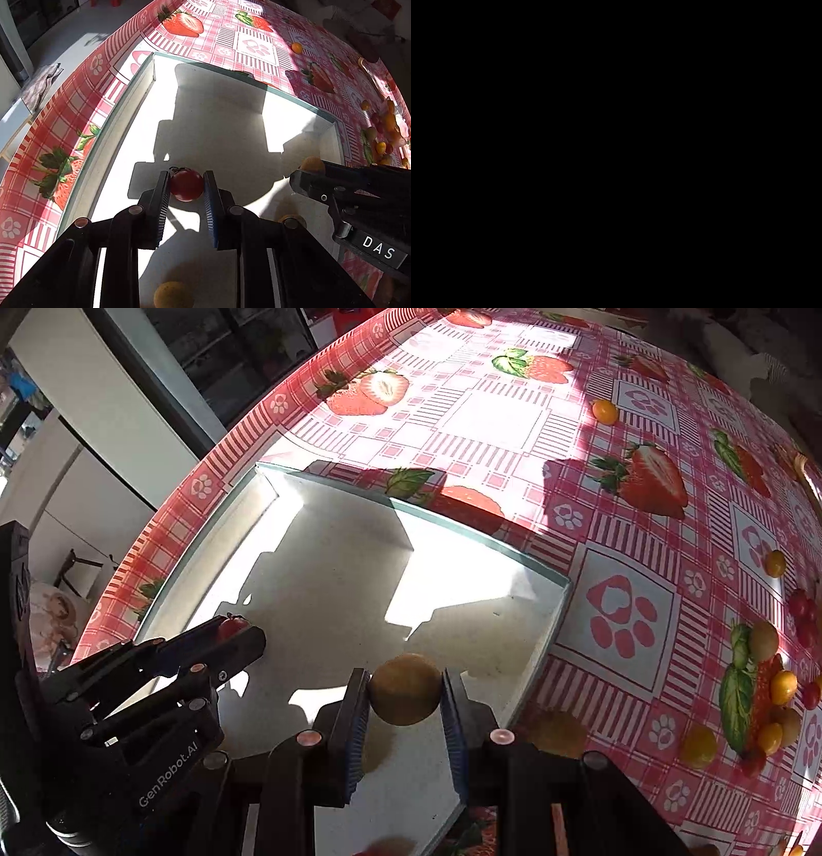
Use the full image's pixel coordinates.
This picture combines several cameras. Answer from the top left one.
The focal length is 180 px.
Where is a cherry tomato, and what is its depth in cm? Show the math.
Pixel: (186, 185)
Endpoints: (186, 167), (186, 202)
Apparent size = 202 - 167 = 35 px
Actual size ≈ 2.4 cm
Distance = focal length × actual size / apparent size = 180 × 2.4 / 35 = 12.3 cm
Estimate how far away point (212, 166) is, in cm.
13.9
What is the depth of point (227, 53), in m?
0.22
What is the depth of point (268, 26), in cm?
30.7
